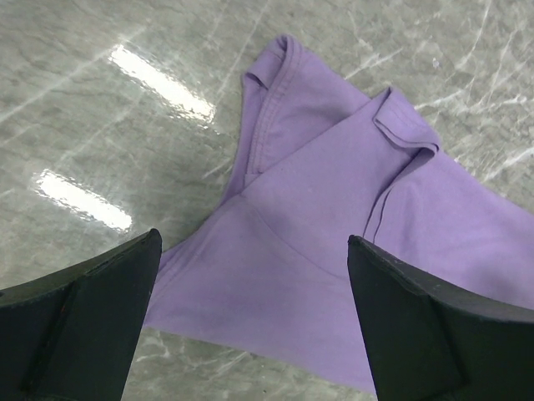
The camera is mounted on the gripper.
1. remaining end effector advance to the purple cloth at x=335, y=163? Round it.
about 4 in
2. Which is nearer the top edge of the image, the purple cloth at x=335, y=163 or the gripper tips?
the purple cloth at x=335, y=163
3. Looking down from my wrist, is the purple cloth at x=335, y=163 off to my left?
no
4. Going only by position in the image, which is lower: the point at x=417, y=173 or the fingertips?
the fingertips
